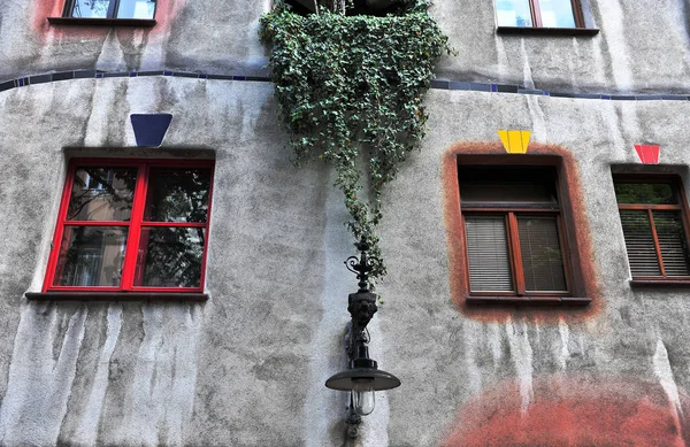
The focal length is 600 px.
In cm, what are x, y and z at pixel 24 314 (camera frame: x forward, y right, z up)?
(572, -305, -87)

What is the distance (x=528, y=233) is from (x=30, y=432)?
5243mm

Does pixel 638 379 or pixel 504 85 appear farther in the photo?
pixel 504 85

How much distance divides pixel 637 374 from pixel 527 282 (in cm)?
134

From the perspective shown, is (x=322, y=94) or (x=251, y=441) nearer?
(x=251, y=441)

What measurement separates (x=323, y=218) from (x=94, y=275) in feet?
7.94

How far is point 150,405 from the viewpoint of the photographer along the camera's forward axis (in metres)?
5.43

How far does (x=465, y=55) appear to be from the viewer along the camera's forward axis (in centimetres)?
718

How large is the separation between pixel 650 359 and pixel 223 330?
13.5 feet

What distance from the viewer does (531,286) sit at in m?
6.30

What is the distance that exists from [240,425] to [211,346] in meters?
0.79

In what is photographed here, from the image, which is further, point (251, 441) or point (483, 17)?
point (483, 17)

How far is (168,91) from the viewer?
6766mm

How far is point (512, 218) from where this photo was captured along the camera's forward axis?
657 cm

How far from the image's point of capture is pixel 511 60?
719 cm

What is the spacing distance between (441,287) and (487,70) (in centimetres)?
279

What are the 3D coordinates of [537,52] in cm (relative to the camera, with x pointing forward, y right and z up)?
(725, 233, 207)

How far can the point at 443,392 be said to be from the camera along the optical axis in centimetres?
558

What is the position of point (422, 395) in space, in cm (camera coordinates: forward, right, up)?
(555, 72, -160)

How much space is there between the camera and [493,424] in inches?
216

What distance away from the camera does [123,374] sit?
5.55 meters
